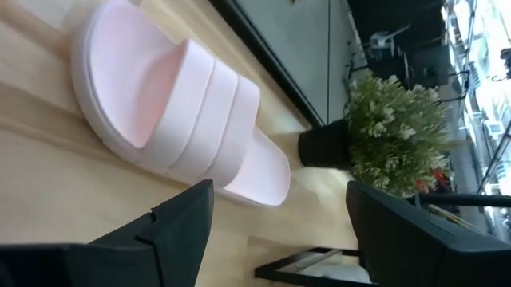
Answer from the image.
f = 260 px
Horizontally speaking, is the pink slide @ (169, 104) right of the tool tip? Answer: No.
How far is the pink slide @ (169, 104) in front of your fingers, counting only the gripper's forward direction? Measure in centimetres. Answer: The pink slide @ (169, 104) is 6.0 centimetres ahead.
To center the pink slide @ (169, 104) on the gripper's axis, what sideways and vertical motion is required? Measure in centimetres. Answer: Move 6.4 centimetres left and 2.5 centimetres up.
